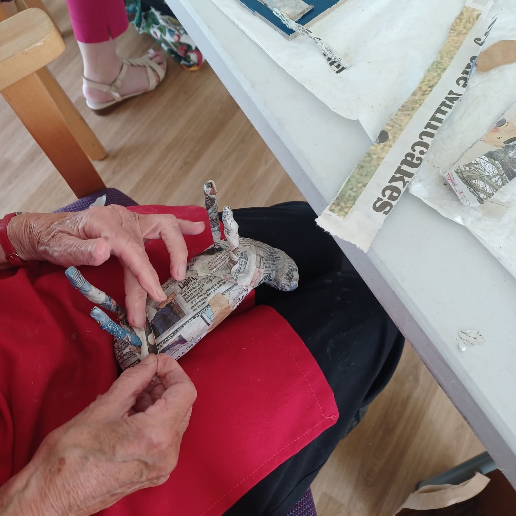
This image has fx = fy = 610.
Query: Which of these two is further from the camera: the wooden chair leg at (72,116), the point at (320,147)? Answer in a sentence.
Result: As for the wooden chair leg at (72,116) and the point at (320,147), the farther away is the wooden chair leg at (72,116).
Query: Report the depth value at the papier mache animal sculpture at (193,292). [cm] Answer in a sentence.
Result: Seen from the camera, the papier mache animal sculpture at (193,292) lies at a depth of 68.1 centimeters.
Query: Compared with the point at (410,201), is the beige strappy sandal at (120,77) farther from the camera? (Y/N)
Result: Y
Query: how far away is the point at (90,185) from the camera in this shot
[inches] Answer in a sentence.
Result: The point at (90,185) appears at a camera distance of 35.2 inches.
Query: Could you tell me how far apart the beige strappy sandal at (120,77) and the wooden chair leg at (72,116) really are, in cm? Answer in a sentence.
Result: Going straight from the beige strappy sandal at (120,77) to the wooden chair leg at (72,116) covers 30.0 centimeters.
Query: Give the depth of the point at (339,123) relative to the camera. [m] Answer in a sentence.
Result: Along the camera's viewing axis, the point at (339,123) is 0.679 meters out.
